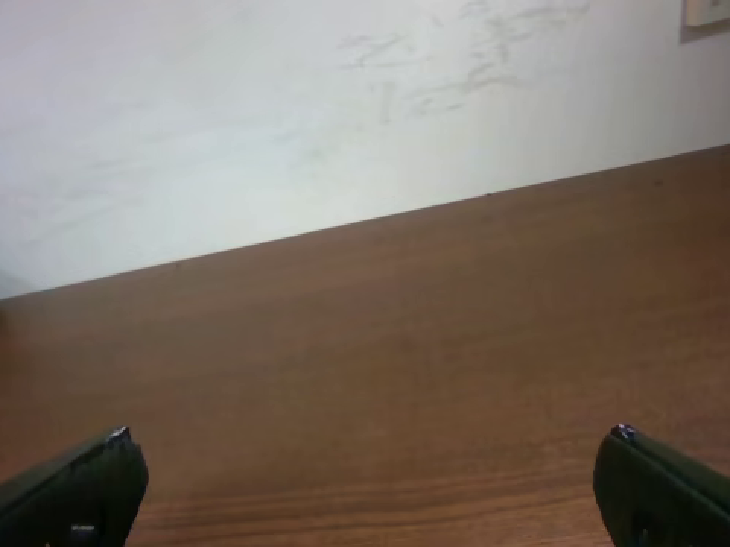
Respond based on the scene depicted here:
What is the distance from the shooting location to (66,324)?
0.573 meters

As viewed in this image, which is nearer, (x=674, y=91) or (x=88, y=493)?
(x=88, y=493)

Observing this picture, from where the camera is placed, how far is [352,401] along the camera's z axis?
13.96 inches

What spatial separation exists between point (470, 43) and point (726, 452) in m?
0.444

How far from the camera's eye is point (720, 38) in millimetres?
520

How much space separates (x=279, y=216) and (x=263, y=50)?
0.194m

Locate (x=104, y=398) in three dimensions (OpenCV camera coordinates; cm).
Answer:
(-22.7, 10.9, 42.9)

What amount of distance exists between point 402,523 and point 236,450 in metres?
0.132

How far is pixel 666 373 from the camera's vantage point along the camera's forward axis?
1.018ft

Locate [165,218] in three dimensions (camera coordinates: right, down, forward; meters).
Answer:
(-0.256, -0.071, 0.630)

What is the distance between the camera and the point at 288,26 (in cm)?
52.4

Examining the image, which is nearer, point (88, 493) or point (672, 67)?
point (88, 493)

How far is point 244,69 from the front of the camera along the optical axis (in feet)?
1.787

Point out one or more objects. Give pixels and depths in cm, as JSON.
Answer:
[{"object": "white wall", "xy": [339, 105], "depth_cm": 56.2}]

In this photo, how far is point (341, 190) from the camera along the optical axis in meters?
0.611

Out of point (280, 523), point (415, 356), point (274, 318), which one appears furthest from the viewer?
point (274, 318)

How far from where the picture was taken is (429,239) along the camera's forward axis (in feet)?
1.786

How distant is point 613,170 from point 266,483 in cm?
52.1
